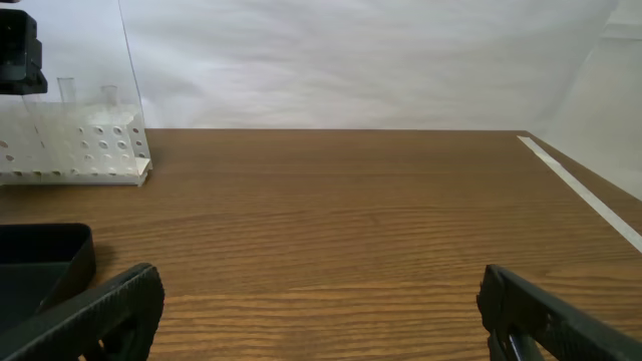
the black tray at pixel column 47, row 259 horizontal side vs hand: Left
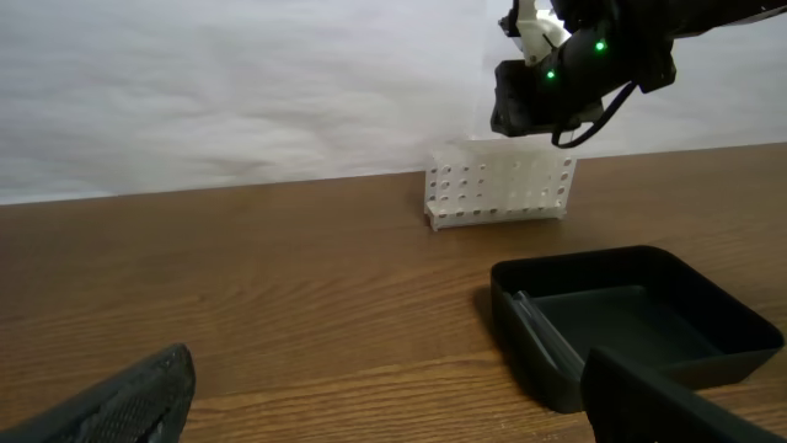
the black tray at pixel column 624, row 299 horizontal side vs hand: Right
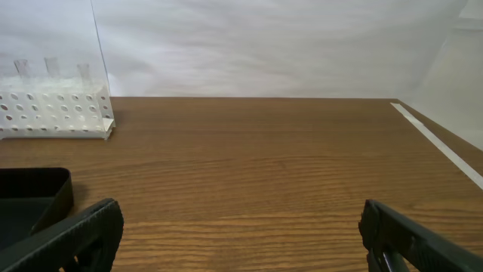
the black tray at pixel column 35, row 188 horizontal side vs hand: Left
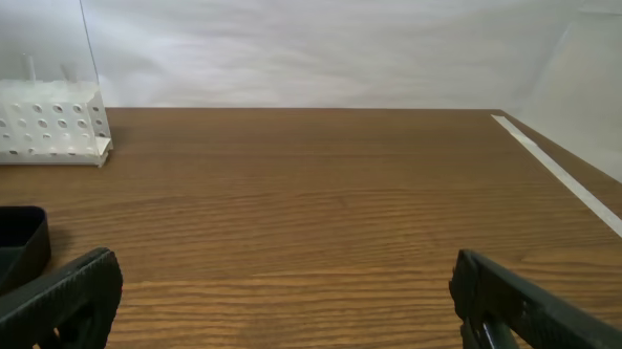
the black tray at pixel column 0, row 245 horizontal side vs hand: Left
